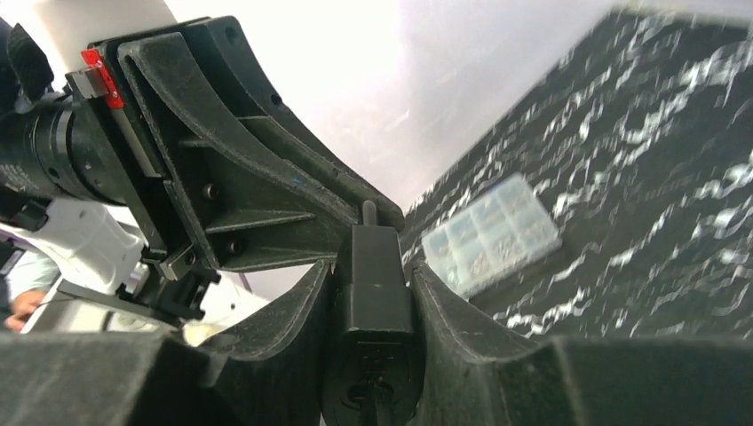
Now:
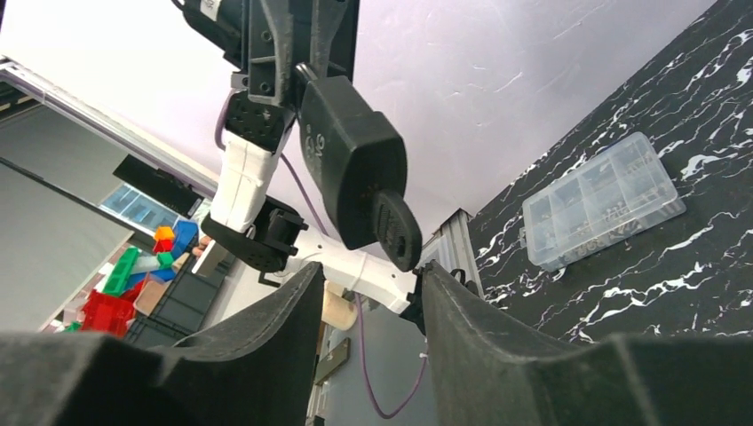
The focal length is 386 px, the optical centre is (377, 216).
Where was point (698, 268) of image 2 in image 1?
[580, 295]
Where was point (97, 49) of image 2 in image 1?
out of view
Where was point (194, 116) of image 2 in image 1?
hidden
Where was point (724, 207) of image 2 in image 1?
[589, 240]
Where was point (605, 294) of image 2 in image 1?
[508, 324]
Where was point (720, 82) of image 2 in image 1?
[568, 134]
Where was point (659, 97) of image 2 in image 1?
[523, 142]
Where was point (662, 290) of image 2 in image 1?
[555, 317]
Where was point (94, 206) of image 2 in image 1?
out of view
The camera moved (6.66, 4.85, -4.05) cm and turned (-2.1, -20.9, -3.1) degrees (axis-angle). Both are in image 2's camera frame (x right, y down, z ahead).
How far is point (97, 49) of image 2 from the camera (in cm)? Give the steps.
In image 1: out of view, so can't triangulate
Estimated depth: about 72.1 cm
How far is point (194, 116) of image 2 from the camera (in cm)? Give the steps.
In image 1: hidden, so can't triangulate
Estimated depth: about 78.8 cm
